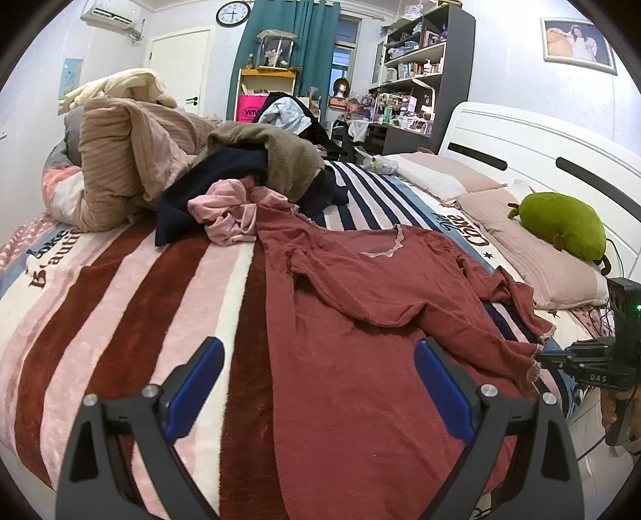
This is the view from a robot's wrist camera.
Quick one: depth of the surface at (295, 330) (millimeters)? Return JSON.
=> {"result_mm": 249}
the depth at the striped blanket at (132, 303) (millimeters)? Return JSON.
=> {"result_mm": 241}
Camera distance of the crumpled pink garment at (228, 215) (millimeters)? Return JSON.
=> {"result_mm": 387}
